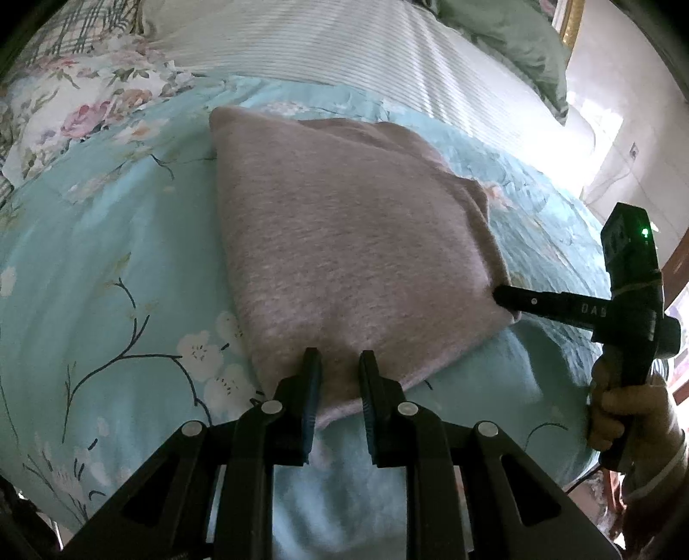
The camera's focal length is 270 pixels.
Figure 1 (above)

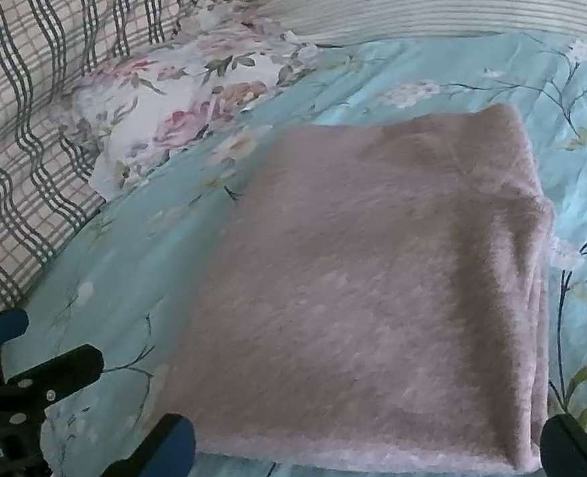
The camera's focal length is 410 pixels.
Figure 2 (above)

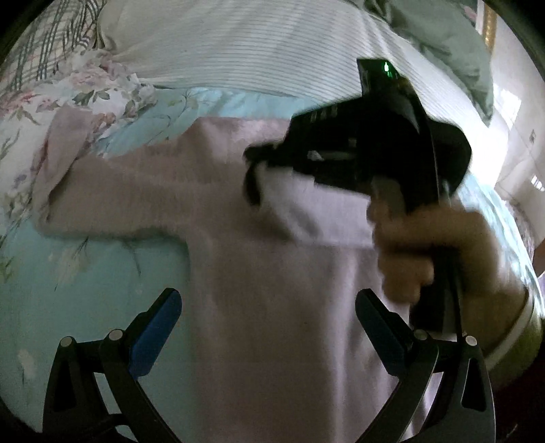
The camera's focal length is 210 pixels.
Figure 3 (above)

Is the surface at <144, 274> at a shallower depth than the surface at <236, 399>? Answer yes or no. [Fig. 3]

No.

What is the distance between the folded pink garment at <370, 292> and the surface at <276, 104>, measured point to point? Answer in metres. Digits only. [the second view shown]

0.443

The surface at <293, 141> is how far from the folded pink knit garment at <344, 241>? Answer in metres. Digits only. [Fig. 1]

0.118

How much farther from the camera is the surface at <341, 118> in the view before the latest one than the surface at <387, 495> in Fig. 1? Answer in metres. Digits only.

0.380

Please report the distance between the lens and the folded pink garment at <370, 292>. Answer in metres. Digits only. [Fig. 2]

0.217

